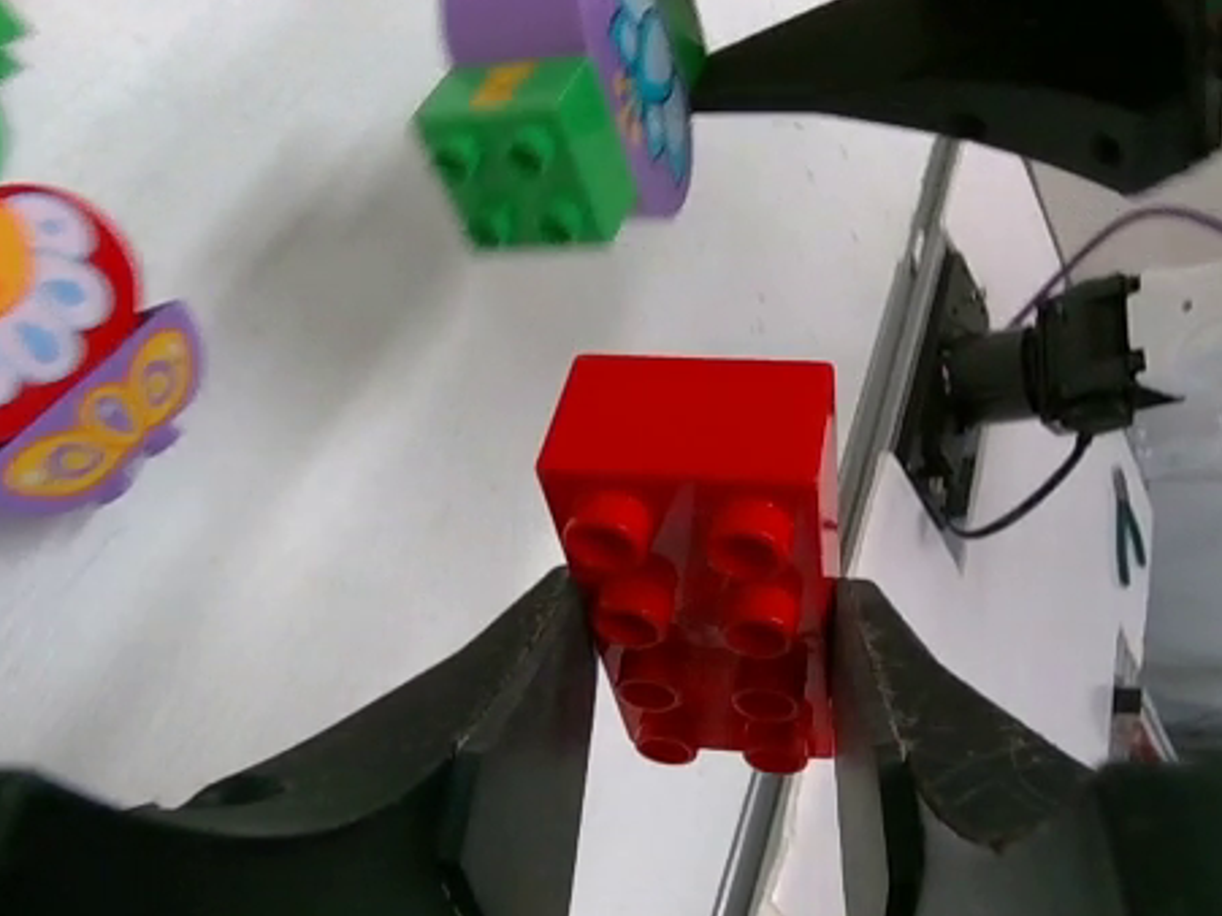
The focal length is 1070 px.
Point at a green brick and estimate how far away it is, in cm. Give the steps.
Pixel: (529, 155)
Edge pixels: (433, 166), (622, 145)
Apparent size = sqrt((622 - 433)^2 + (166 - 145)^2) = 190 px
True size: about 3.6 cm
Depth = focal length * true size / apparent size = 1070 * 3.6 / 190 = 20.3 cm
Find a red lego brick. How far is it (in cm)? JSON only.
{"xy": [684, 470], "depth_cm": 11.9}
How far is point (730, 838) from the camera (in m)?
0.467
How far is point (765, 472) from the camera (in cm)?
11.8
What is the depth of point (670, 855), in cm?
43.0
